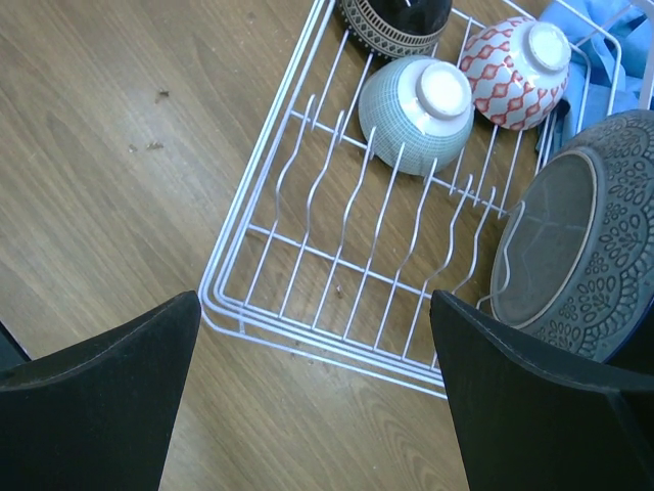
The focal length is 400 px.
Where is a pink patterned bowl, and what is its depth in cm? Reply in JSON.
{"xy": [514, 61], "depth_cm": 37.5}
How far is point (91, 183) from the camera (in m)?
0.314
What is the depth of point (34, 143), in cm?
30.4
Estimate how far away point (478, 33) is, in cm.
40.8
